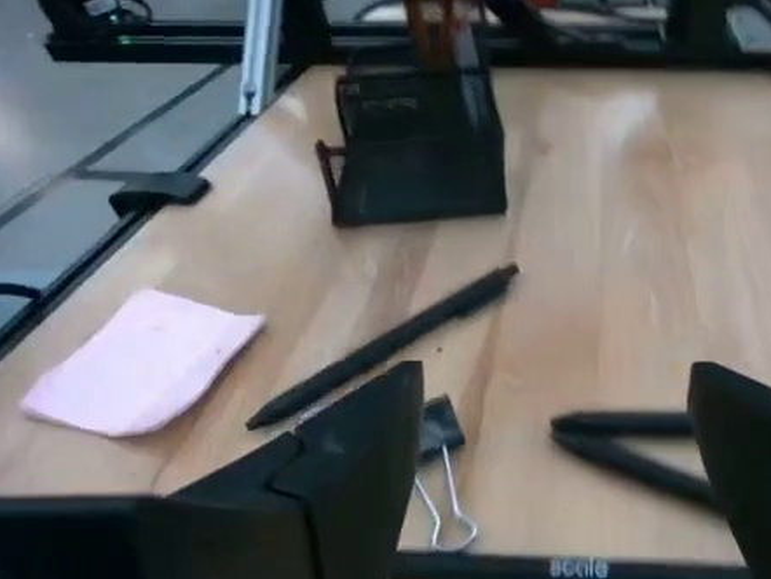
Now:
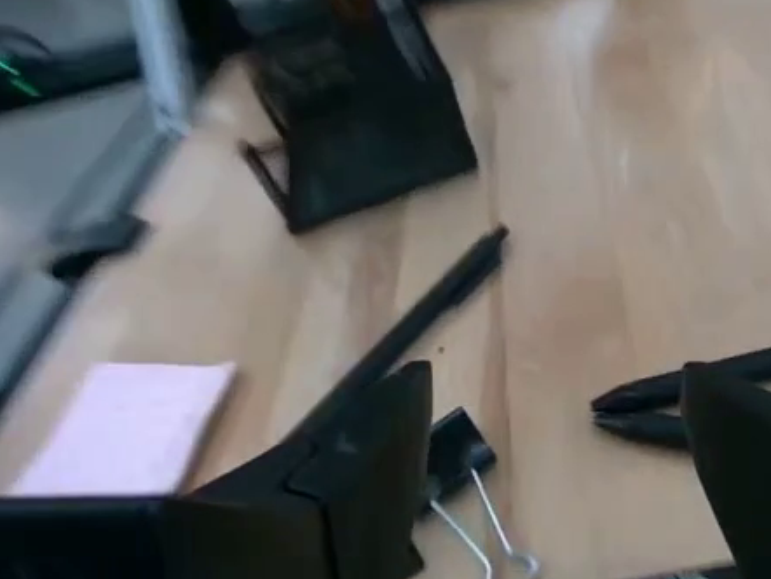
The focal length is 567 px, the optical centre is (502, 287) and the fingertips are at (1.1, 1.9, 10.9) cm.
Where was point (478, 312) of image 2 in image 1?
[478, 327]
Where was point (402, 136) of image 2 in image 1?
[448, 171]
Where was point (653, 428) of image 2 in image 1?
[595, 449]
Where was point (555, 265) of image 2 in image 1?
[549, 307]
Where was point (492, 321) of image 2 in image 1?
[487, 337]
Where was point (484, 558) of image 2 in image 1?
[435, 514]
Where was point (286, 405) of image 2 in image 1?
[300, 362]
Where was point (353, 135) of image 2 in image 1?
[405, 160]
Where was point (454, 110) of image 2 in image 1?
[499, 161]
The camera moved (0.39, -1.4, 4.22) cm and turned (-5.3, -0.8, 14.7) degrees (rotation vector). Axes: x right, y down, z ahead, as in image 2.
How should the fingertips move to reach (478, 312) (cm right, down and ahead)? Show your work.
Match in image 1: (478, 327)
Lens distortion: small
With the camera's turn undone = (478, 327) rotated by (5.3, 0.8, -14.7) degrees = (490, 279)
Disparity in y = 279 - 312 = -33 px
Pixels from centre = 279 - 287 = -8 px
Depth = (focal length * move down - pixels from centre * move ahead) / disparity = (567 * (-1.4) - (-8) * 4.22) / (-33) = (-793.8 - (-33.76)) / (-33) = -760.04 / (-33) = 23.0 cm
Right of the camera = (x - centre x) * depth / focal length = (478 - 502) * 23.0 / 567 = -1.0 cm
Down from the camera = (y - centre y) * depth / focal length = (312 - 287) * 23.0 / 567 = 1.0 cm
Offset = (right, down, depth) - fingertips = (-1.0, 1.0, 23.0) - (1.1, 1.9, 10.9) = (-2.1, -0.9, 12.1) cm
Would closing now pinch that exact spot? no
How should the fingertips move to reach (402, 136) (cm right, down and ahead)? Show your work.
Match in image 1: (448, 171)
Lens distortion: small, but there's too little parallax to triangulate reliably
Depth ~ 30.9 cm
Right of the camera = (x - centre x) * depth / focal length = (402 - 502) * 30.9 / 567 = -5.4 cm
Down from the camera = (y - centre y) * depth / focal length = (136 - 287) * 30.9 / 567 = -8.2 cm
Offset = (right, down, depth) - fingertips = (-5.4, -8.2, 30.9) - (1.1, 1.9, 10.9) = (-6.5, -10.1, 20.0) cm
Would closing now pinch that exact spot? no
